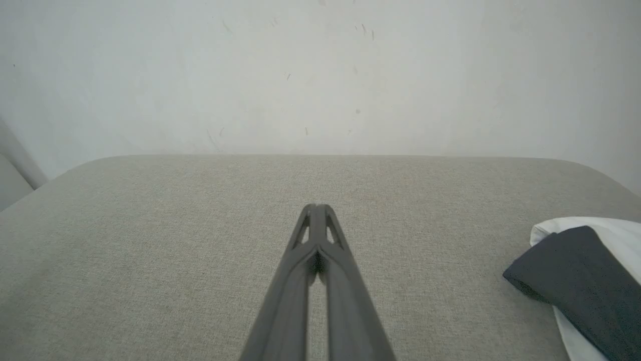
nearer of the garment located at (576, 273) and the spot at pixel (449, 50)	the garment located at (576, 273)
the spot at pixel (41, 168) z-depth	82.4 cm
distance from camera to the spot at pixel (186, 206)	34.4 cm
the spot at pixel (532, 29) z distance from camera	44.0 cm
camera depth of the spot at pixel (118, 202)	37.0 cm
